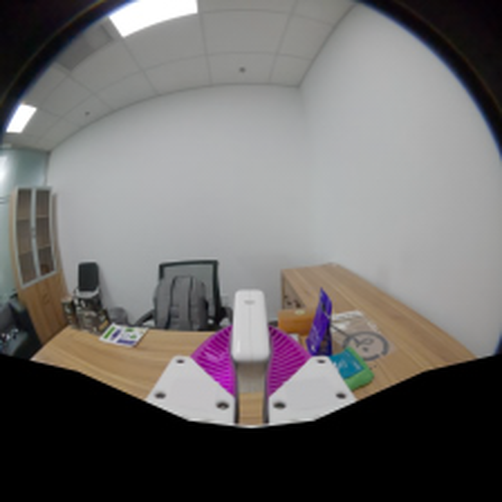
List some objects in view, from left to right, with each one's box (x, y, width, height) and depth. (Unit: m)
white booklet: [99, 323, 49, 24]; 0.586 m
black office chair: [134, 260, 99, 72]; 1.216 m
gray backpack: [155, 276, 53, 56]; 1.036 m
orange box: [278, 307, 38, 29]; 0.599 m
purple snack bag: [307, 289, 25, 67]; 0.470 m
green packet: [329, 347, 45, 43]; 0.384 m
clear plastic bag: [332, 312, 62, 51]; 0.569 m

